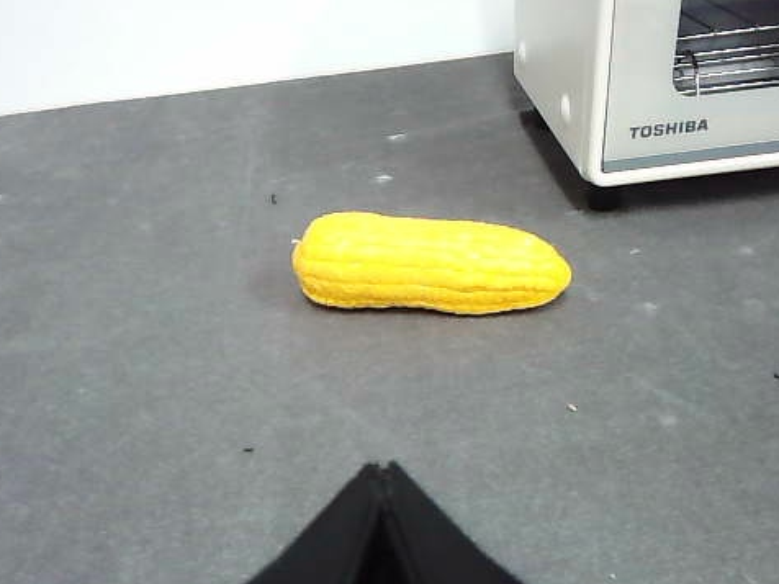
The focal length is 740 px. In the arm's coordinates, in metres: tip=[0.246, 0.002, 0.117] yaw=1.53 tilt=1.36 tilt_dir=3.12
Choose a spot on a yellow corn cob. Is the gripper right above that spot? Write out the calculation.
Yellow corn cob: at (355, 259)
Going straight down, the gripper lands: below the image
Offset right in the image ≈ -0.019 m
Offset up in the image ≈ 0.233 m
Image right, in the arm's axes = (cos(yaw), sin(yaw)) = (cos(1.53), sin(1.53)) = (0.041, 0.999)
Image up, in the arm's axes = (-sin(yaw), cos(yaw)) = (-0.999, 0.041)
Move = offset right · image right + offset up · image up = -0.019 · (0.041, 0.999) + 0.233 · (-0.999, 0.041) = (-0.234, -0.009) m
Target = tip + move = (0.246, 0.002) + (-0.234, -0.009) = (0.012, -0.007) m
Distance to move = √((-0.234)² + (-0.009)²) = 0.234 m
Lined up (within 0.02 m)? 0.234 ≥ 0.02, so no
